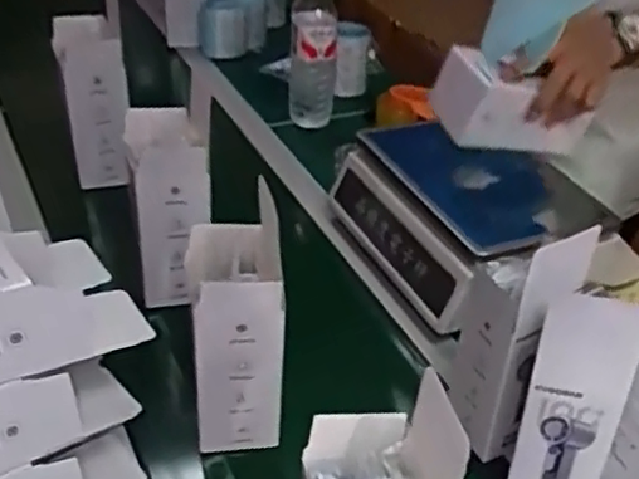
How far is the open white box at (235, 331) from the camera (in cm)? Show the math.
Edge pixels: (259, 182), (278, 444)
Real span ≈ 22.3 cm
Apparent span = √((278 - 259)² + (444 - 182)²) = 263 px
Focal length ≈ 790 px
Depth = focal length · real span / apparent span = 790 · 22.3 / 263 = 67.0 cm
